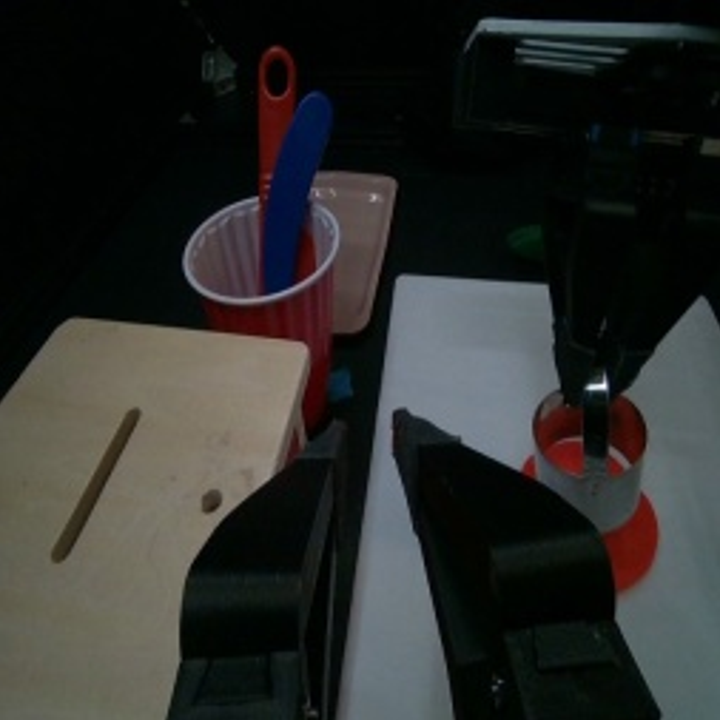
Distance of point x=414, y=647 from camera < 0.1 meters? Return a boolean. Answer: False
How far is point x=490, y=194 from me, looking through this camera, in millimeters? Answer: 489 millimeters
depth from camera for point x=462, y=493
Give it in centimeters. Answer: 9 centimeters
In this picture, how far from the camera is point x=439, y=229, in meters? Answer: 0.46 meters
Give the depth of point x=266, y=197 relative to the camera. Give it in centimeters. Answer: 29 centimeters
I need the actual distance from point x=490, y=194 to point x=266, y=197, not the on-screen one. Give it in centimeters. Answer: 29 centimeters
